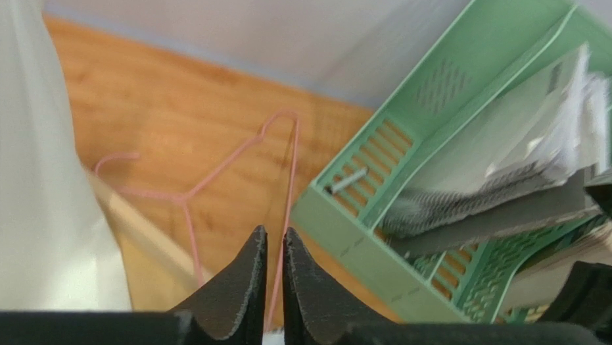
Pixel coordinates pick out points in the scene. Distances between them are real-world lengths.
[request] How distant is pixel (556, 106) from pixel (244, 114)?
[reply] The distance is about 364 mm.
[request] Guess how far pixel (112, 123) is from the lens.
[reply] I'd estimate 510 mm.
[request] Does pixel (244, 114) lie farther from the camera than pixel (213, 204)? Reply YES or NO.
[reply] YES.
[request] Pixel (243, 325) closer than pixel (77, 114)? Reply YES or NO.
[reply] YES.
[request] Range to pixel (470, 110)?
[reply] 514 mm from the camera.
[request] Work out how far pixel (556, 106) is from the camera's viewpoint.
[reply] I'd say 398 mm.
